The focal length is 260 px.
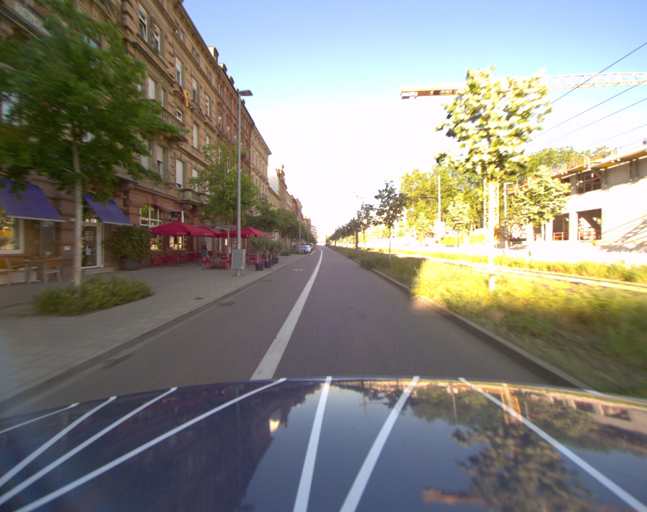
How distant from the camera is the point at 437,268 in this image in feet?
38.2

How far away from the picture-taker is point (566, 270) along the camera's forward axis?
12.9m

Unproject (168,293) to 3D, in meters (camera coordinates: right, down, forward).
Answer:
(-5.05, 1.20, 8.58)

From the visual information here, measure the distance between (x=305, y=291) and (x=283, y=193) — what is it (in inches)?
2351

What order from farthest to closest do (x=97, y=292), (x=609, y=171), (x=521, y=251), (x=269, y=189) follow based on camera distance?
(x=269, y=189) → (x=609, y=171) → (x=521, y=251) → (x=97, y=292)

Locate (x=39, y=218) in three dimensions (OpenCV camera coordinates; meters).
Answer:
(-9.83, -1.31, 9.15)

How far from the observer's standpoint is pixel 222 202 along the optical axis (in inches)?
666

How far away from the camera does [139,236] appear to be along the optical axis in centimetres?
1331

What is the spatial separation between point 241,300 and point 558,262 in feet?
53.7

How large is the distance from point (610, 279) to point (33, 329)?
18.8 m

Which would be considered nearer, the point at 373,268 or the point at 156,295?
the point at 156,295

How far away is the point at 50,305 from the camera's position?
551 centimetres

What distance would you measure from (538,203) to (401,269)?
12054 millimetres

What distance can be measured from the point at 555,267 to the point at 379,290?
11.2m

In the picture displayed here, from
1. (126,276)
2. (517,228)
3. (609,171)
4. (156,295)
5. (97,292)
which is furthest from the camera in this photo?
(517,228)

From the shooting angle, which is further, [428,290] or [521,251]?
[521,251]

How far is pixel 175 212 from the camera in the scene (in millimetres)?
17449

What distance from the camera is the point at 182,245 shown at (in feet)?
66.2

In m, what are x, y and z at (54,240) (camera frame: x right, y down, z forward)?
(-10.68, -0.61, 10.50)

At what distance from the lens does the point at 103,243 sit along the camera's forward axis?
1249 cm

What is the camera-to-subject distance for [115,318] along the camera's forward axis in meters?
5.79

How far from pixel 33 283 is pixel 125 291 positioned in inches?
247

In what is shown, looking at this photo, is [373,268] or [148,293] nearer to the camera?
[148,293]
